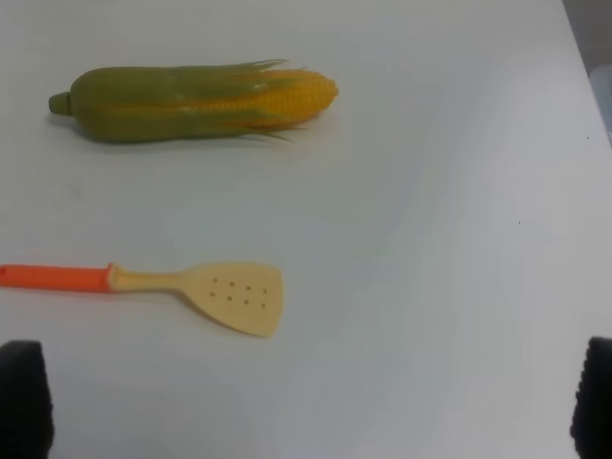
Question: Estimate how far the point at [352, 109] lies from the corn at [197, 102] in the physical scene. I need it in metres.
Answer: Approx. 0.128 m.

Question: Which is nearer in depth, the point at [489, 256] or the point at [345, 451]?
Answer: The point at [345, 451].

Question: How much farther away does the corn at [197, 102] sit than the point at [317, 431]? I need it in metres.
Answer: Approx. 0.091 m.

